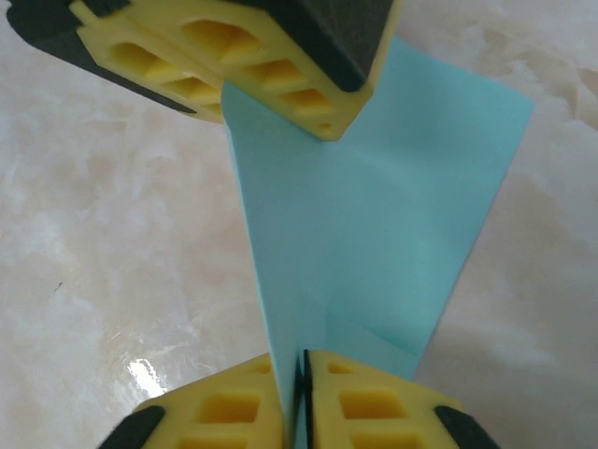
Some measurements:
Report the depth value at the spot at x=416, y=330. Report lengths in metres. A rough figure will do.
Roughly 0.11m
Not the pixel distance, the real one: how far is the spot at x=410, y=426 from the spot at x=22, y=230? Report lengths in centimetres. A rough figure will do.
Roughly 15cm
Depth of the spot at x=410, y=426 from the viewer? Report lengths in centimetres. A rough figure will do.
Roughly 6cm
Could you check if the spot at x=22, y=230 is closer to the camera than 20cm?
Yes
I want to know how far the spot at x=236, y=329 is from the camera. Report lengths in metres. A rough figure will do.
Roughly 0.12m
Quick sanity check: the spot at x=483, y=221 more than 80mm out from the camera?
Yes
